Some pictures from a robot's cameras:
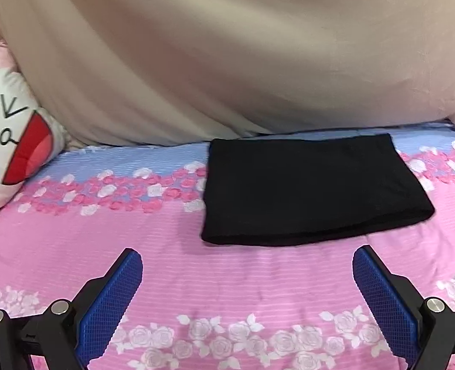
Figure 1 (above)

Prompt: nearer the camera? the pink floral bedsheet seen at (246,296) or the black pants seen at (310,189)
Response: the pink floral bedsheet

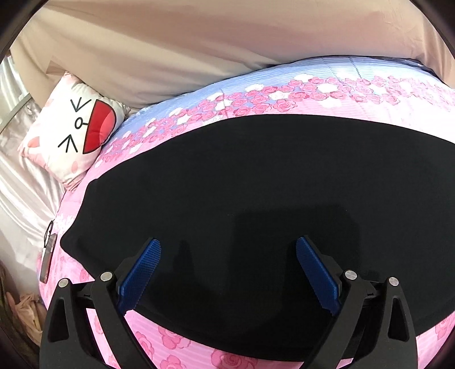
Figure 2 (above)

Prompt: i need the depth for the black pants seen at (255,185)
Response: 150 millimetres

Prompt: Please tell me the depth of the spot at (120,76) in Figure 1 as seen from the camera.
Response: 437 millimetres

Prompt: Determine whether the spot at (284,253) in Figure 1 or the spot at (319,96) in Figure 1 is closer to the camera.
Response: the spot at (284,253) in Figure 1

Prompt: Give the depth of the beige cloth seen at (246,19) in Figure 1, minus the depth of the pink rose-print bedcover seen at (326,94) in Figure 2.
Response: 117 millimetres

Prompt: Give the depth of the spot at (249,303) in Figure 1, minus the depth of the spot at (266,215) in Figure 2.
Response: 120 millimetres

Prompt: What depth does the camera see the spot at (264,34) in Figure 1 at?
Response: 346 millimetres

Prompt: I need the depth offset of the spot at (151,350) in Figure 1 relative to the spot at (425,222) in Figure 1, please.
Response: -79 millimetres

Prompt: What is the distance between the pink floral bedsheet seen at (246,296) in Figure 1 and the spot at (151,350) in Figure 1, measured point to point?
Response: 115 millimetres

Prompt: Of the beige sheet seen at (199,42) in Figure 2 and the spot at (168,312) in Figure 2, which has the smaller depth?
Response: the spot at (168,312) in Figure 2

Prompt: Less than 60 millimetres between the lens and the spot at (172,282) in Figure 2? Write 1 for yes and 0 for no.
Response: 0

